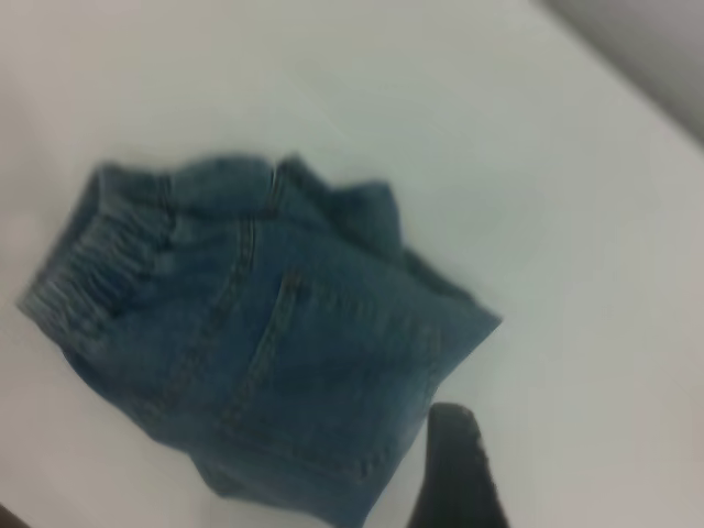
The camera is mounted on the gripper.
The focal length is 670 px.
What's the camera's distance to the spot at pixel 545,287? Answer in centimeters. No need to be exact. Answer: approximately 55 centimeters
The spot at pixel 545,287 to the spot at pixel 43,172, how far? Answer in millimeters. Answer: approximately 392 millimeters
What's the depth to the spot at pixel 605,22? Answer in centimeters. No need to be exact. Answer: approximately 60 centimeters
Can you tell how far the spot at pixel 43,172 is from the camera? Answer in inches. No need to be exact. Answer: approximately 18 inches
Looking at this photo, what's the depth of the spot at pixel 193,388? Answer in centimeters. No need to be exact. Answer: approximately 46 centimeters
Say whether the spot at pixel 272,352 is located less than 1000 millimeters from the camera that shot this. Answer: yes
